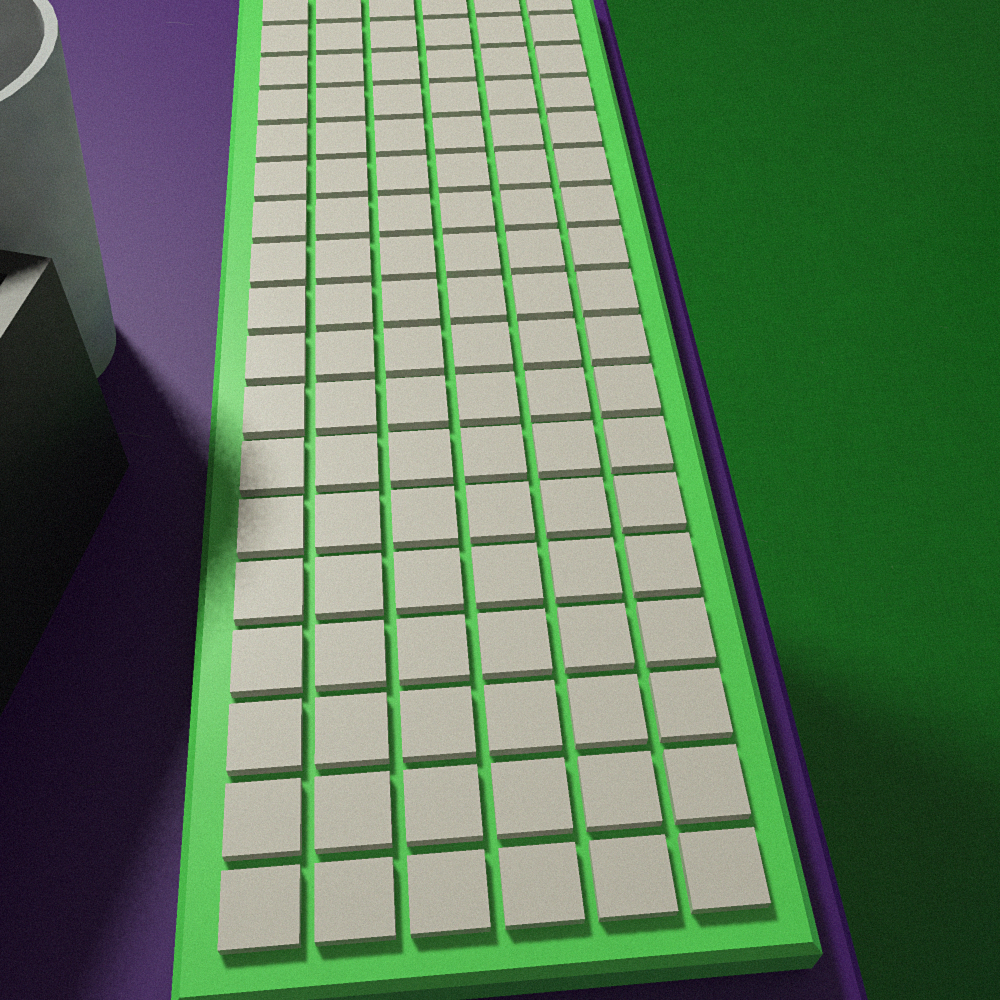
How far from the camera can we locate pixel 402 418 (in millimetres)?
322

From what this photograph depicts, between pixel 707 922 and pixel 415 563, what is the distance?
10.6 centimetres

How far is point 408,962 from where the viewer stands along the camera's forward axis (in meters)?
0.242

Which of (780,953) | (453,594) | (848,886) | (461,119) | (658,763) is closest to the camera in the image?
(780,953)

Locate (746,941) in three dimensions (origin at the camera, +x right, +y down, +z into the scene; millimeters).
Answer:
(50, 89, 245)

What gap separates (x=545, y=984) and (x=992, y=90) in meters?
1.873

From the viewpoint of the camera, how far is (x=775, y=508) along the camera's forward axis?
135.1 centimetres

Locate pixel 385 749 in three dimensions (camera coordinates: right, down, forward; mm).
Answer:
(-25, 54, 266)

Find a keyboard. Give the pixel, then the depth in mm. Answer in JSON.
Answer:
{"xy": [460, 545], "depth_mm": 302}

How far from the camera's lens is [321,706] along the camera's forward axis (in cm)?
27.2

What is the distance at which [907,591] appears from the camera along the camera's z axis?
1.288m

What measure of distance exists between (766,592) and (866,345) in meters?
0.399

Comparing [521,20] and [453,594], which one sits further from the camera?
[521,20]

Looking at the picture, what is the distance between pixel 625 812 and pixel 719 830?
2.0cm

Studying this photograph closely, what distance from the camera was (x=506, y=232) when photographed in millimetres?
367

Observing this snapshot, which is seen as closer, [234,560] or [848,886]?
[234,560]

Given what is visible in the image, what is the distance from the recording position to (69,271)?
1.039 feet

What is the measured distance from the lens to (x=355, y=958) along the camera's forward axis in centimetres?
24.2
